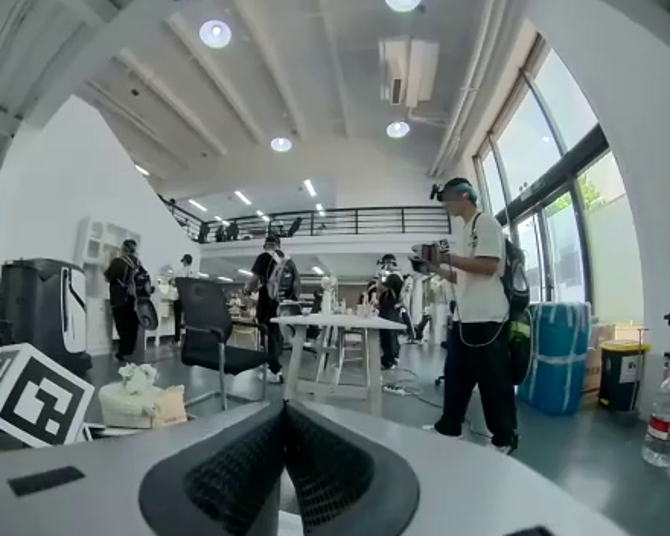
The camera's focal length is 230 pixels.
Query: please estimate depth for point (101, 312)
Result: 76 inches
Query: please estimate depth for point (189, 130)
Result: 197 inches
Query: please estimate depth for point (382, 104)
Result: 189 inches
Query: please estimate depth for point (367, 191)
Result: 227 inches
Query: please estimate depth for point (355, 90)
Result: 178 inches
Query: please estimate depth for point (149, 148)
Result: 196 inches
